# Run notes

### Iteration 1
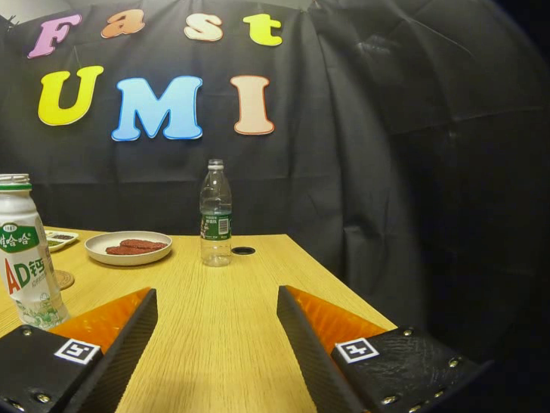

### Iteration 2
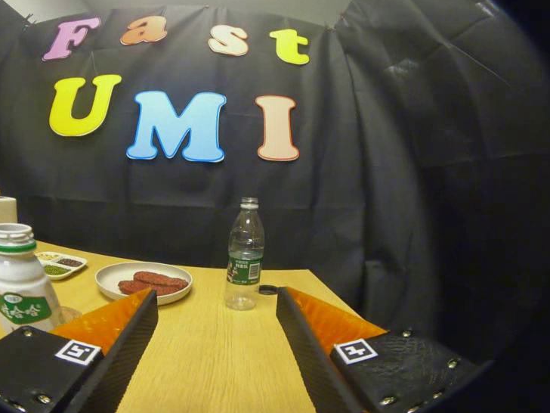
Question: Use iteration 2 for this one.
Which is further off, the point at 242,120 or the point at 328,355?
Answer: Of the two, the point at 242,120 and the point at 328,355, the farther is the point at 242,120.

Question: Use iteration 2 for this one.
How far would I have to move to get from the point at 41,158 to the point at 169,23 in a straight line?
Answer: The segment joining the point at 41,158 and the point at 169,23 has a length of 33.3 inches.


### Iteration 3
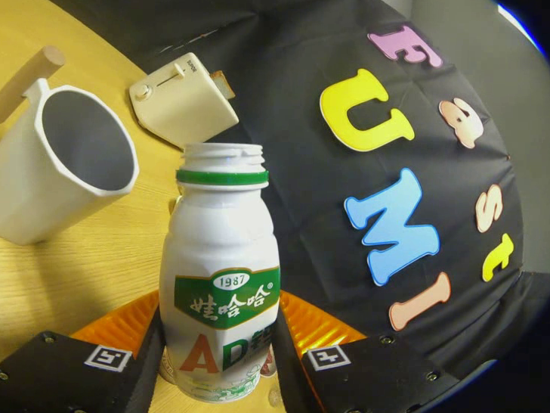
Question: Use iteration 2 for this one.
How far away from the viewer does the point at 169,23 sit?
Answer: The camera sees the point at 169,23 at a depth of 27.7 inches.


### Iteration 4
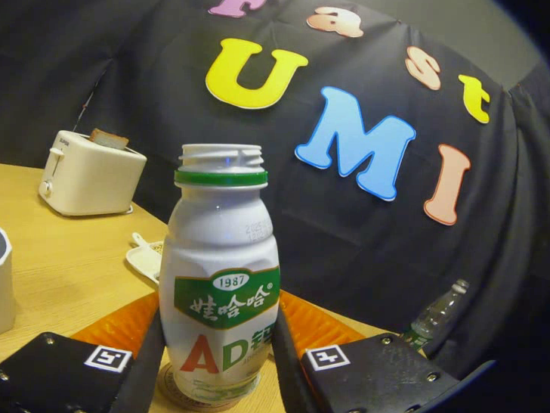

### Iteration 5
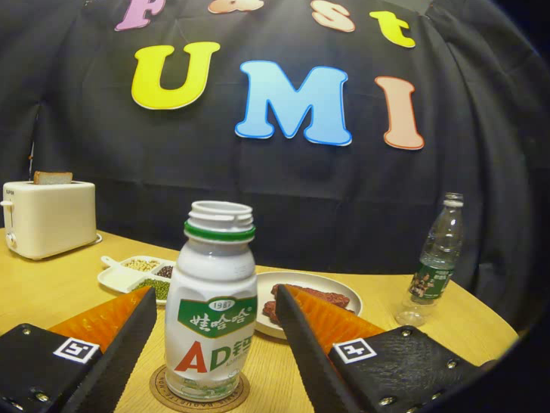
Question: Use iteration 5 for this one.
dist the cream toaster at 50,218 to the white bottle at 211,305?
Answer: The cream toaster at 50,218 and the white bottle at 211,305 are 17.7 inches apart.

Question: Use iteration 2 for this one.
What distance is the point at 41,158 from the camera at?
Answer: The point at 41,158 appears at a camera distance of 22.8 inches.

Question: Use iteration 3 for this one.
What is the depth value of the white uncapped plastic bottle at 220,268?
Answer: The depth at the white uncapped plastic bottle at 220,268 is 3.4 inches.

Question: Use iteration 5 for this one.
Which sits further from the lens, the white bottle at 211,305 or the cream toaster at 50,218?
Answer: As for the cream toaster at 50,218 and the white bottle at 211,305, the farther away is the cream toaster.

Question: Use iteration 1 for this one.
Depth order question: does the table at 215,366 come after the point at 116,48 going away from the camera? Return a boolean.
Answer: False

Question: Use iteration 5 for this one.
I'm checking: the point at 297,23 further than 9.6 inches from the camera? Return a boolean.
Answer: True

